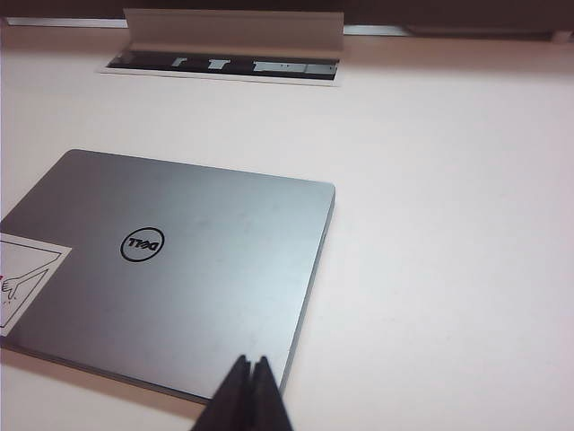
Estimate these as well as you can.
range to the laptop lid @ 180,270 (cm)	35.9
distance from the laptop lid @ 180,270 to the spot at 500,124 (cm)	40.2
farthest of the spot at 128,284 and the spot at 186,124	spot at 186,124
the spot at 427,134 distance from lens (cm)	48.8
camera depth of the spot at 500,124 (cm)	48.9
